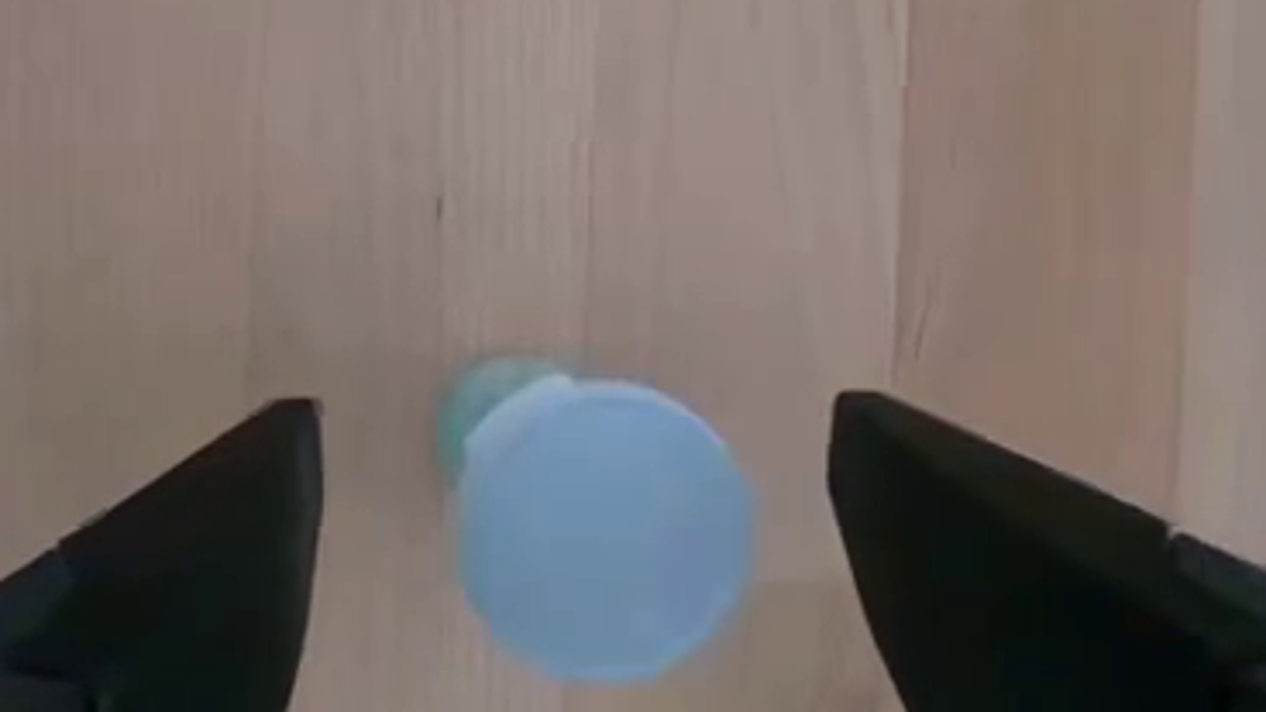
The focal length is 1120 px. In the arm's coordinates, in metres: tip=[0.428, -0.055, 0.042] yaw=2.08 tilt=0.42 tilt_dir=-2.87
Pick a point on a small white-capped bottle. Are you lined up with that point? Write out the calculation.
Small white-capped bottle: pixel (589, 521)
Spot straight below the gripper: (602, 452)
Gap right in the image ≈ -0.004 m
Gap up in the image ≈ -0.005 m
Image right, in the arm's axes = (cos(yaw), sin(yaw)) = (cos(2.08), sin(2.08)) = (-0.487, 0.873)
Image up, in the arm's axes = (-sin(yaw), cos(yaw)) = (-0.873, -0.487)
Move = gap right * image right + gap up * image up = -0.004 * (-0.487, 0.873) + (-0.005) * (-0.873, -0.487) = (0.006, -0.001) m
Goal = tip + move = (0.428, -0.055) + (0.006, -0.001) = (0.434, -0.056) m
Distance to move = sqrt(0.006^2 + (-0.001)^2) = 0.006 m
Lined up (within 0.02 m)? 0.006 < 0.02, so yes
